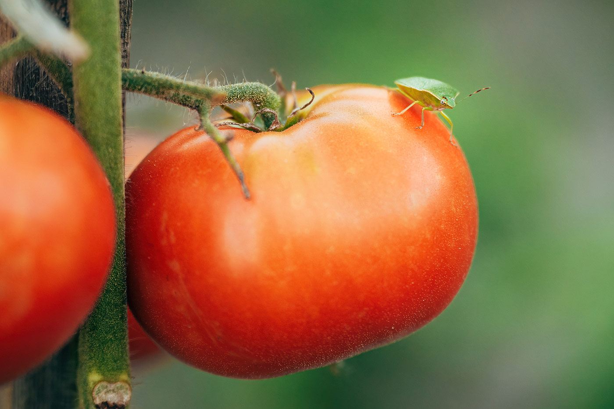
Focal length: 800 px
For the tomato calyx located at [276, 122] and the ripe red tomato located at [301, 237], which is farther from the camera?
That's the tomato calyx.
